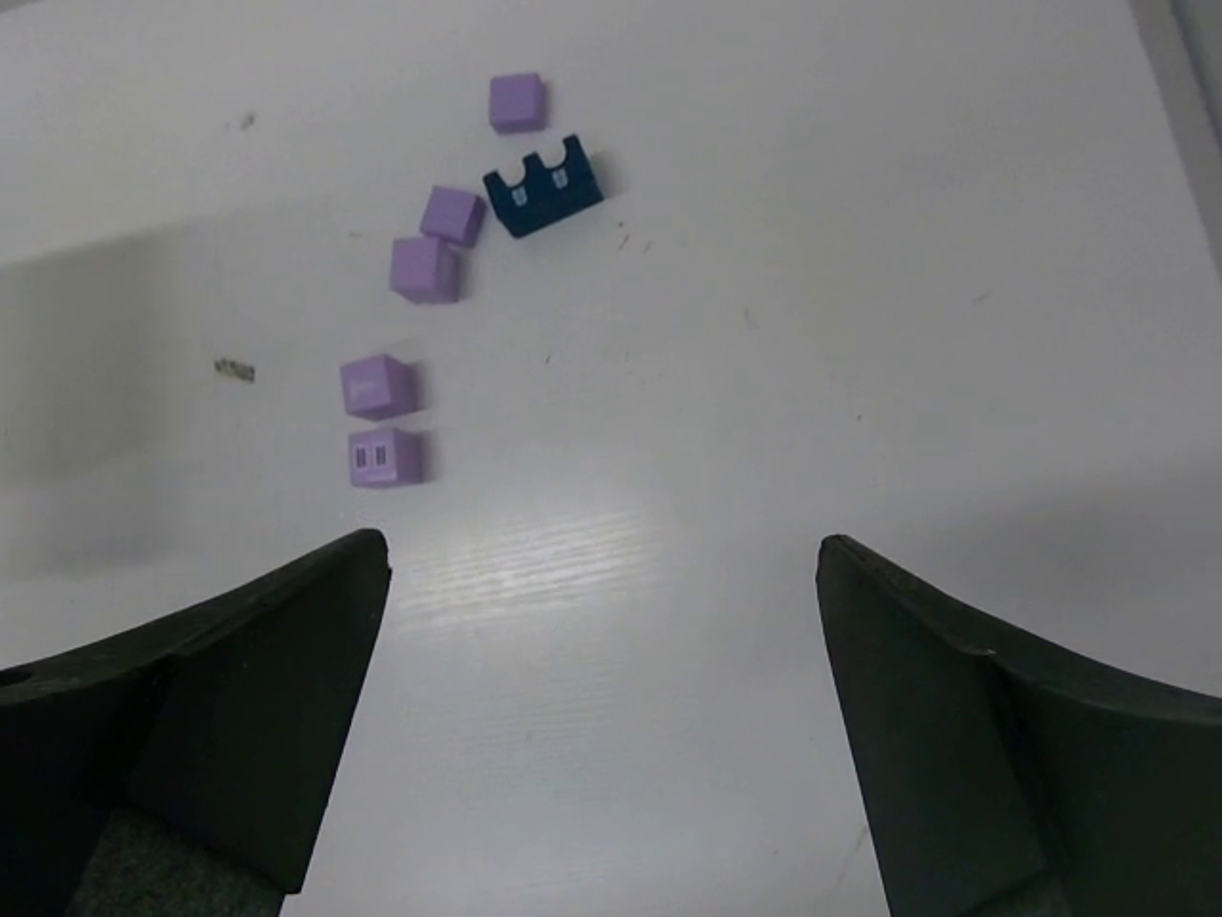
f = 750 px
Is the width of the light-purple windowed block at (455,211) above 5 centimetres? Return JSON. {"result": false}
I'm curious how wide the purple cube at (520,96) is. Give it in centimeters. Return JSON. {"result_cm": 3.3}
